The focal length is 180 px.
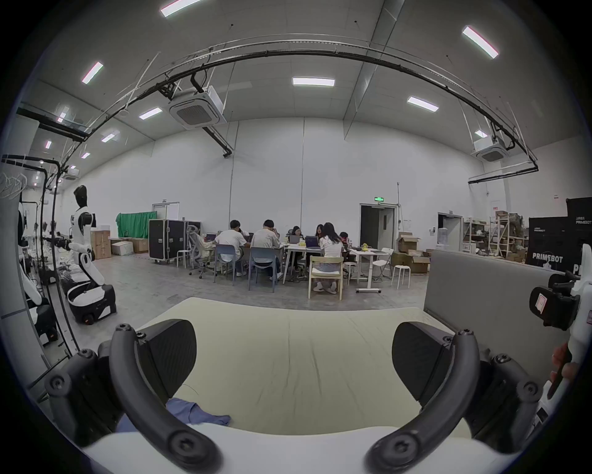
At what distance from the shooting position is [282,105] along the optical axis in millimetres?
5128

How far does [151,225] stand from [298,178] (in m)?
5.042

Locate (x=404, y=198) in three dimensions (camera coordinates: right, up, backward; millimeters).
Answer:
(4227, 1539, -5875)

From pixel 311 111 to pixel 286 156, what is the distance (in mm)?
2055

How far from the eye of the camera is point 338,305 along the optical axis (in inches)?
98.17

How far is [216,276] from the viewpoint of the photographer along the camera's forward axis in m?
3.773

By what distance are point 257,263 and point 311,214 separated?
339.9 centimetres

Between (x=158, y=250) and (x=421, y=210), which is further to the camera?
(x=421, y=210)

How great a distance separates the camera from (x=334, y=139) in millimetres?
5860

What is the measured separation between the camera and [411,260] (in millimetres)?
4527

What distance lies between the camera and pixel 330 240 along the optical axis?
9.493 feet

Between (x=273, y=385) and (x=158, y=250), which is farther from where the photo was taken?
(x=158, y=250)

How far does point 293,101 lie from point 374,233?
5.944 meters

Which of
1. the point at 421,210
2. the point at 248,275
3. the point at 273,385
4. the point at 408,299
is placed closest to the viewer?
the point at 273,385

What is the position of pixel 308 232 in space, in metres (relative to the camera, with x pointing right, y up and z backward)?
(0.435, 0.184, -6.038)

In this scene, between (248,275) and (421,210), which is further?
(421,210)

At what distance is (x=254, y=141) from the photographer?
5.960 m

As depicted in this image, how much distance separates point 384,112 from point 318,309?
22.377 feet

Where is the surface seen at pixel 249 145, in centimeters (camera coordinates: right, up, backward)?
(-176.9, 353.0, -597.1)

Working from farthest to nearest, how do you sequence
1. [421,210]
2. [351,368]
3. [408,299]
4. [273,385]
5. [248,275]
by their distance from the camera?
[421,210] → [248,275] → [408,299] → [351,368] → [273,385]

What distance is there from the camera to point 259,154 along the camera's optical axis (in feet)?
19.605

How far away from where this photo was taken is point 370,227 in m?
6.814

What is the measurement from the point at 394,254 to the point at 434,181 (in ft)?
12.772
